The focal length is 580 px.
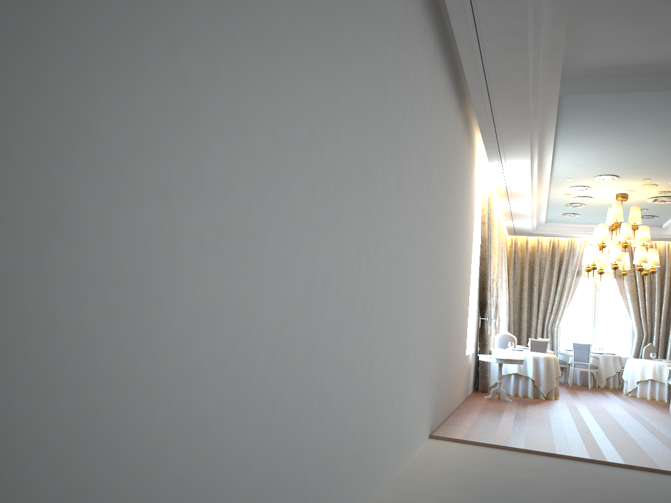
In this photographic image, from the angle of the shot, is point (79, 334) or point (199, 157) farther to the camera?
point (199, 157)

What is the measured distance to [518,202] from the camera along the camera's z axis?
12759mm

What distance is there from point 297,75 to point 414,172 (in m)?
2.69

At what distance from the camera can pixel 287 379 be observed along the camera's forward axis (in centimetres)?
271

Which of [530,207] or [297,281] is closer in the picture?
[297,281]

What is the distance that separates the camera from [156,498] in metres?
1.79

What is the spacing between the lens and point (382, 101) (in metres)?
4.06

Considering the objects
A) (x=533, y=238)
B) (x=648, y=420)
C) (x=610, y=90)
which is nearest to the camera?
(x=610, y=90)

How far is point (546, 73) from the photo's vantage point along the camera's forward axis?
22.1 ft

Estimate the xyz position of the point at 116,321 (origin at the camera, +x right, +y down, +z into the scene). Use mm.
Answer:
(-596, 192, 1585)

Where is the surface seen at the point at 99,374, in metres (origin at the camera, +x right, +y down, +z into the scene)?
(-0.62, 0.33, 1.53)

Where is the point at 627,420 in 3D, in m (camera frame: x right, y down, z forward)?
(4.66, 2.69, 9.28)

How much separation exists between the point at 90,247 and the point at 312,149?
157cm

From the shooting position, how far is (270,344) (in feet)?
8.26

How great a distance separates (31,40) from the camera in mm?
1280

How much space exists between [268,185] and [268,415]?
3.27 ft

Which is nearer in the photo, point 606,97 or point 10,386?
point 10,386

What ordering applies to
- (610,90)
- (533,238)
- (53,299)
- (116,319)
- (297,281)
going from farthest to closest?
1. (533,238)
2. (610,90)
3. (297,281)
4. (116,319)
5. (53,299)

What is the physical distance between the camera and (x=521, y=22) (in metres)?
5.29

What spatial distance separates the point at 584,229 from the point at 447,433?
11.2m

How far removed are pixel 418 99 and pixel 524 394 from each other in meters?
7.87

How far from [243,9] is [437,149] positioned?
437cm

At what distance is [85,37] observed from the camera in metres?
1.43
